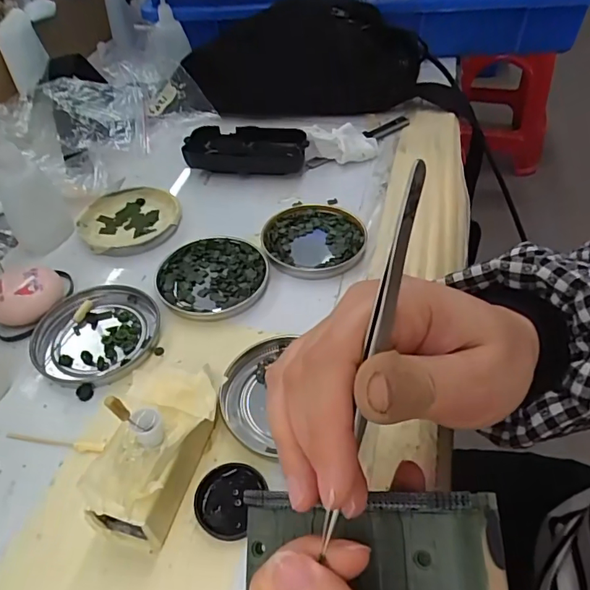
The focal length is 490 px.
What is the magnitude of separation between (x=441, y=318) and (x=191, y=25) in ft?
1.79

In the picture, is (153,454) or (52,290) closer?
(153,454)

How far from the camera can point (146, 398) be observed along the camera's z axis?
0.828 ft

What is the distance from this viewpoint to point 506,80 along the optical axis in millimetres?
2168

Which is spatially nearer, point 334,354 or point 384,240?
point 334,354

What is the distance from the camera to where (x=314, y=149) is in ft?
1.51

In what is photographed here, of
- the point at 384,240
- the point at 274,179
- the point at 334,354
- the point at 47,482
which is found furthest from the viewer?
the point at 274,179

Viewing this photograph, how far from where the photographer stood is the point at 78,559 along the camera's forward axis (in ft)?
0.75

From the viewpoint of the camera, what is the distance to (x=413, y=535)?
17.4 cm

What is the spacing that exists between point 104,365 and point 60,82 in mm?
346

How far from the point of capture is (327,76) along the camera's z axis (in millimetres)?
519

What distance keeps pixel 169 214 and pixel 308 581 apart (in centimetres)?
32.1

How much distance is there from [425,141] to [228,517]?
38.7cm

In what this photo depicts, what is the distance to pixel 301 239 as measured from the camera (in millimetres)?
387

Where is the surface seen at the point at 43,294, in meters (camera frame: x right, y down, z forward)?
(-0.168, -0.001, 0.330)

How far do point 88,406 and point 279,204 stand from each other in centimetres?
22.7

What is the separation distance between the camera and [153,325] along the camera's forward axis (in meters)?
0.33

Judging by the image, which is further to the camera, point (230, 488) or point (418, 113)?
point (418, 113)

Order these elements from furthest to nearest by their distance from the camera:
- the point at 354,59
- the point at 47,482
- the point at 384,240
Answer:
the point at 354,59 → the point at 384,240 → the point at 47,482

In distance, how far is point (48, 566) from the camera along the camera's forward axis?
229 mm

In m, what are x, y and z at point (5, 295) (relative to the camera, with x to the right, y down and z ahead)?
(-0.189, 0.001, 0.322)

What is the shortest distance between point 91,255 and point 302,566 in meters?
0.30

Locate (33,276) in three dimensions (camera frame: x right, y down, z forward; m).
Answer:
(-0.178, -0.012, 0.335)
